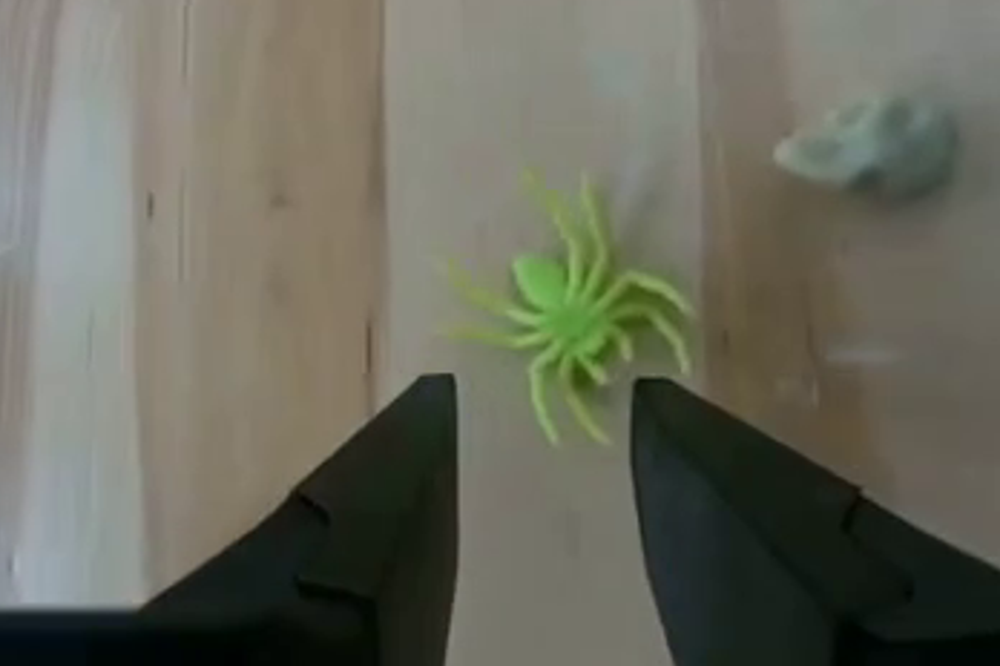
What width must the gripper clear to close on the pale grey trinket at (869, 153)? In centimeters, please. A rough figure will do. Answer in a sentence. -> Width-wise, the pale grey trinket at (869, 153) comes in at 1 centimeter.
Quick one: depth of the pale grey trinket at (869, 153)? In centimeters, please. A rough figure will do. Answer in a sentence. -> The distance from the camera to the pale grey trinket at (869, 153) is 11 centimeters.
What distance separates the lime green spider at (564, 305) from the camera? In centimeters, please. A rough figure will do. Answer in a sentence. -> In camera coordinates, the lime green spider at (564, 305) has a depth of 12 centimeters.
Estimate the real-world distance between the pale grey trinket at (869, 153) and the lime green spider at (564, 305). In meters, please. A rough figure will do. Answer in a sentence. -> The distance separating the pale grey trinket at (869, 153) and the lime green spider at (564, 305) is roughly 0.04 meters.
